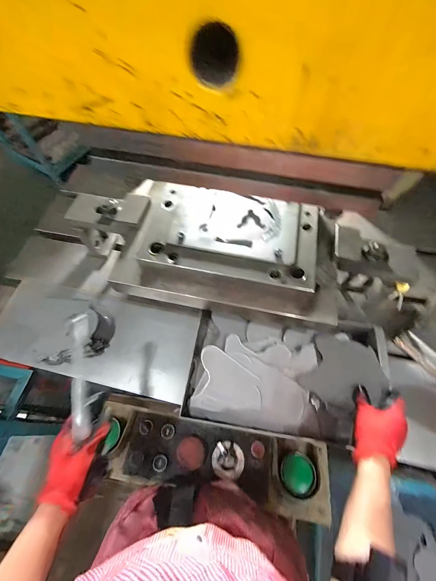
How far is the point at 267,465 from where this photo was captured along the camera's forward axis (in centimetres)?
56.3

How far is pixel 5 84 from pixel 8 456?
4.903 feet

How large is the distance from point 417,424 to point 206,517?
49.3cm

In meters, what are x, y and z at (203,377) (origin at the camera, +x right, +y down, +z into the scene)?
(-0.031, 0.178, 0.536)

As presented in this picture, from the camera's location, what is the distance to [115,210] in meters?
0.574

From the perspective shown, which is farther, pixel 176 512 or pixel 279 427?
pixel 279 427

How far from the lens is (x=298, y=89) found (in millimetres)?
121

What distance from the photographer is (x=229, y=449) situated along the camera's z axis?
0.569m

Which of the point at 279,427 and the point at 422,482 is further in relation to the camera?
the point at 422,482

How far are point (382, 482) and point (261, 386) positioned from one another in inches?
8.86

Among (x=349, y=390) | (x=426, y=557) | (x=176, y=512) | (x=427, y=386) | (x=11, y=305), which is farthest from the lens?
(x=426, y=557)

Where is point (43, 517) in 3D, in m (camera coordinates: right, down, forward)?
(-0.218, 0.284, 0.326)

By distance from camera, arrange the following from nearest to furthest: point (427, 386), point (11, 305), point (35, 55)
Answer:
point (35, 55), point (427, 386), point (11, 305)

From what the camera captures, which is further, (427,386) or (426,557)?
(426,557)

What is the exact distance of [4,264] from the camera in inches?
33.51

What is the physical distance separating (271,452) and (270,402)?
6.02 inches

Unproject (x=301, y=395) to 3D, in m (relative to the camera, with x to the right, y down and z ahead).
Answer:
(0.162, 0.203, 0.507)

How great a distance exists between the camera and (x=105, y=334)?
0.602 metres

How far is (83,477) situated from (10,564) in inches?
4.07

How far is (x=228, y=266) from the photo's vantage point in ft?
1.570

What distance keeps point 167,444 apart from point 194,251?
426 mm

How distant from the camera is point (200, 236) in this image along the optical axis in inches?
19.41

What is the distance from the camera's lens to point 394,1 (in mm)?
95
